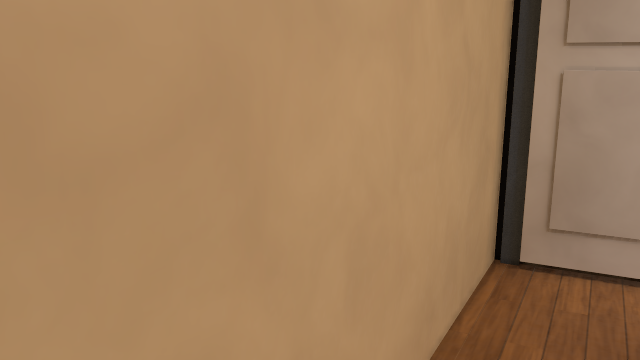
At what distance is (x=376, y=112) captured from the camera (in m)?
1.347

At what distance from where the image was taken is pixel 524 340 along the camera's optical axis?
2.233 meters

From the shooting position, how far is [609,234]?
2.830 m

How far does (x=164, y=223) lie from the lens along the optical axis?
0.717 meters

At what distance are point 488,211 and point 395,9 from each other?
1.752 meters

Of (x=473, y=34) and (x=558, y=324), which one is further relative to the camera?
(x=558, y=324)

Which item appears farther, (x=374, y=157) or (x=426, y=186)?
(x=426, y=186)

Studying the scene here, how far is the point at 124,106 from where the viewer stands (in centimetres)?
63.9

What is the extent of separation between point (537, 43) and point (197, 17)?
258.2 centimetres

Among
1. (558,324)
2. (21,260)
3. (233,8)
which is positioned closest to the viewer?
(21,260)

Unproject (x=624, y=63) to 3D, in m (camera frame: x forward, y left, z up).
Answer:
(2.705, -1.433, 0.548)

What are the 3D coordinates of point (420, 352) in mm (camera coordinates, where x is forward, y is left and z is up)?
(1937, -339, -581)

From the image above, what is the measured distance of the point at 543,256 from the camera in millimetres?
2997

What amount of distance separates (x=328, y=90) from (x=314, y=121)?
80 mm

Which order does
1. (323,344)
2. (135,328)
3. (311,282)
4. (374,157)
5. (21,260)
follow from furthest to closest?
(374,157) → (323,344) → (311,282) → (135,328) → (21,260)

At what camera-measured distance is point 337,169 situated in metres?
1.177

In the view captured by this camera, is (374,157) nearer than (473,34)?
Yes

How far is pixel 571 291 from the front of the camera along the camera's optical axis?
2.769 m

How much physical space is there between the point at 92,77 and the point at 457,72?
1.629 m

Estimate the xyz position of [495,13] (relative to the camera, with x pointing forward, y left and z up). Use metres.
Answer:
(2.570, -0.785, 0.744)

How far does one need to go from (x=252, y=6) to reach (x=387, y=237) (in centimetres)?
82.4

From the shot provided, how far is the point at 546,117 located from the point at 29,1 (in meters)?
2.757

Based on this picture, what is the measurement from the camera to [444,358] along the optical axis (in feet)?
6.808
